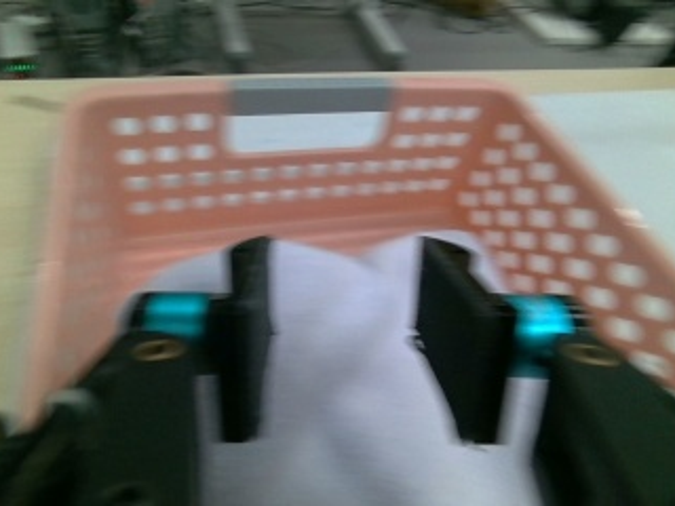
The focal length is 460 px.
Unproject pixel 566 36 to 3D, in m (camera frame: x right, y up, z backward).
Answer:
(1.003, 0.953, -2.088)

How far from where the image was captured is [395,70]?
168.8 cm

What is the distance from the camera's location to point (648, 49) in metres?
2.208

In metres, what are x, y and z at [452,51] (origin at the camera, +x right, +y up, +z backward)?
(0.458, 0.811, -1.878)

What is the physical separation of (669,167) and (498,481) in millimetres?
312

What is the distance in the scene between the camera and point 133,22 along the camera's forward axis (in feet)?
4.300

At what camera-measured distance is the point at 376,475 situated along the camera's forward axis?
0.593 feet

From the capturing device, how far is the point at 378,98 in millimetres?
221

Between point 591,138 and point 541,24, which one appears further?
point 541,24

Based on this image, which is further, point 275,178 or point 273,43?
point 273,43

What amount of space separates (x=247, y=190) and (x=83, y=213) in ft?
0.293

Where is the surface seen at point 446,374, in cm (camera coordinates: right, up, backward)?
(2.1, -2.4, -9.3)

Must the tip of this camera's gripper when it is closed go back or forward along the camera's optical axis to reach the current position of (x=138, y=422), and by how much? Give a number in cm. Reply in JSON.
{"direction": "back", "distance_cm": 6.1}

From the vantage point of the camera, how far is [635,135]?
1.309 ft

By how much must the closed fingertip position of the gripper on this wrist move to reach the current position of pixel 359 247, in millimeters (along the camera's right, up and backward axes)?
(11, 10, -150)

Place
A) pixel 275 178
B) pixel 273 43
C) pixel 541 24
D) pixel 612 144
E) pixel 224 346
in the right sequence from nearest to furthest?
pixel 224 346
pixel 275 178
pixel 612 144
pixel 273 43
pixel 541 24

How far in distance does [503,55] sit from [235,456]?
6.839 feet

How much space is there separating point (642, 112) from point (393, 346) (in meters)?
0.367

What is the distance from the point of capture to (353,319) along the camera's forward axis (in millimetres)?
215

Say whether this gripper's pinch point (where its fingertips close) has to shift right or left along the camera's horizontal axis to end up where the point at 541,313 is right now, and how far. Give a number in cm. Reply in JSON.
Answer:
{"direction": "right", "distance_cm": 3.4}

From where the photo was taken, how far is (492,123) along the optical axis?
0.245m

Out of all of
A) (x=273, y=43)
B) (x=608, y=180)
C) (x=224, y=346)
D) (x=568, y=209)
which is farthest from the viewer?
(x=273, y=43)

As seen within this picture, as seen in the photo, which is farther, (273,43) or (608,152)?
(273,43)

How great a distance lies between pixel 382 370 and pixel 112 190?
0.150 m

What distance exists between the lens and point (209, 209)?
237mm

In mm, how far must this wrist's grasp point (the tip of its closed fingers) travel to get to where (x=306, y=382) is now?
97
